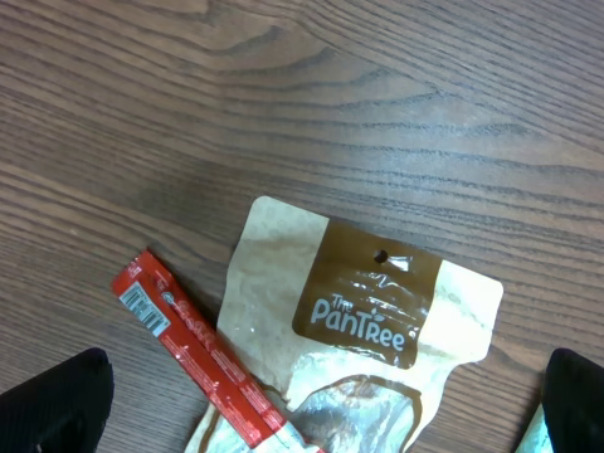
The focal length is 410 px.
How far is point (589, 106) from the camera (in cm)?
22.7
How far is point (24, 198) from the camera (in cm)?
22.9
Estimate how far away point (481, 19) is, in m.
0.219
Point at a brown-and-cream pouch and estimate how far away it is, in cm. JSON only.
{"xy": [354, 316], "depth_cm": 22.0}
